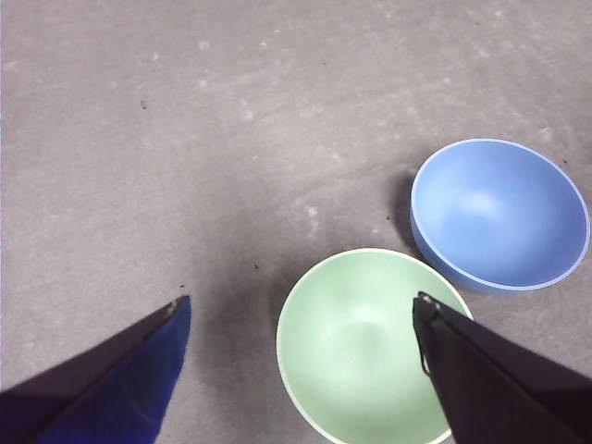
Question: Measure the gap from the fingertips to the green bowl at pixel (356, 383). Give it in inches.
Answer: Around 9.8 in

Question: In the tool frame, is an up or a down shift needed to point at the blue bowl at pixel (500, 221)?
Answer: Down

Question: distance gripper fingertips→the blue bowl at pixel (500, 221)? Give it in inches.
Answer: Around 14.2 in

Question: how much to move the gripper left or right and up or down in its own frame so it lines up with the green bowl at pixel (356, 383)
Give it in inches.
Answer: Right by 1.8 in, down by 7.0 in

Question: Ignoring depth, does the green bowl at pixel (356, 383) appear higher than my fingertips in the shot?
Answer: No

